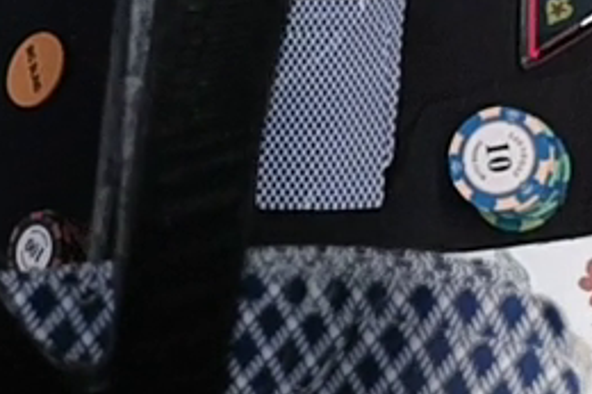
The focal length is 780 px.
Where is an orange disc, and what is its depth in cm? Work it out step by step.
Pixel: (39, 62)
Opposite edges: (18, 105), (53, 36)
Span in the image = √((53 - 18)² + (105 - 36)²) = 77 px
True span ≈ 4.8 cm
Distance = focal length · true span / span in the image = 780 · 4.8 / 77 = 48.6 cm
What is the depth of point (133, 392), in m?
0.061
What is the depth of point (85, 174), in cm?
42.6
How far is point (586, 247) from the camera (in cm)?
28.4
